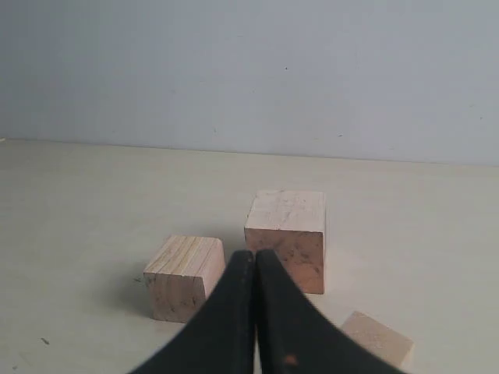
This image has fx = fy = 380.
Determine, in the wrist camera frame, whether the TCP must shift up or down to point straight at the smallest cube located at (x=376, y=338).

Down.

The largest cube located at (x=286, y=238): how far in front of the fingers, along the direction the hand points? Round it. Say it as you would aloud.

Twenty-three centimetres.

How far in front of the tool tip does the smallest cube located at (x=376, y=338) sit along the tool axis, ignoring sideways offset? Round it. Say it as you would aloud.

Twelve centimetres.

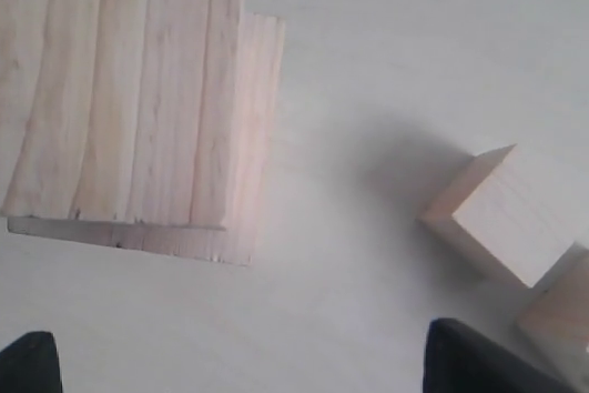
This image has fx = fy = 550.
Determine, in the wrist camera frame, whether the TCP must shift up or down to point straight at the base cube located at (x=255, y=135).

Up.

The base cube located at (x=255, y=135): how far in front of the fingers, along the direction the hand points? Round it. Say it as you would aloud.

Seven centimetres.

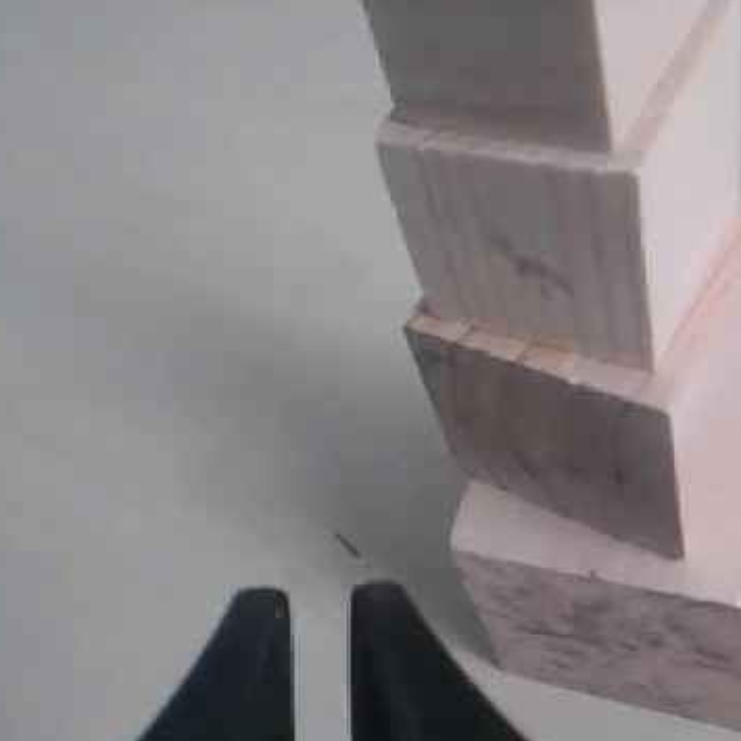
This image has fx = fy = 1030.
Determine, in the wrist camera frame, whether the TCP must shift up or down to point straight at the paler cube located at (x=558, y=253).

Up.

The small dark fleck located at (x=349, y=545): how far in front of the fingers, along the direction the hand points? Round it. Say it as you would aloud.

Twenty-two centimetres.

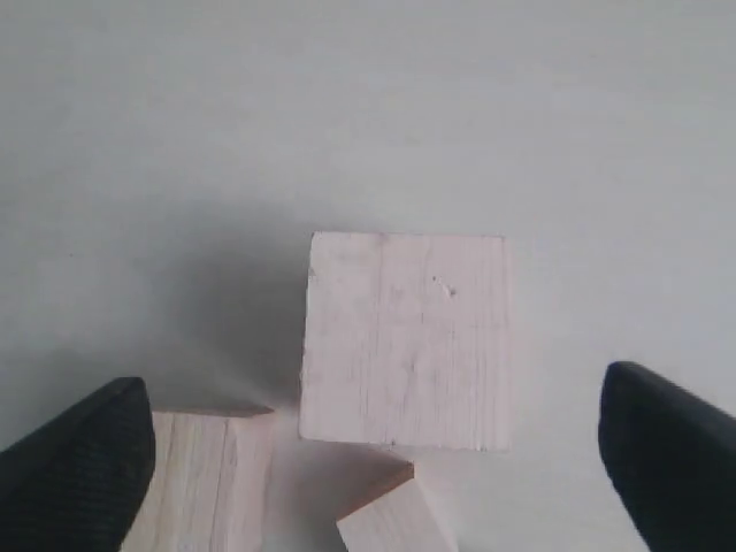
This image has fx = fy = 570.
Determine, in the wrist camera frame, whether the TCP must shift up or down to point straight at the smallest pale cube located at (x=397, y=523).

Down.

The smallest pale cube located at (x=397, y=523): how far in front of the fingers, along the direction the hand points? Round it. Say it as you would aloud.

Nine centimetres.

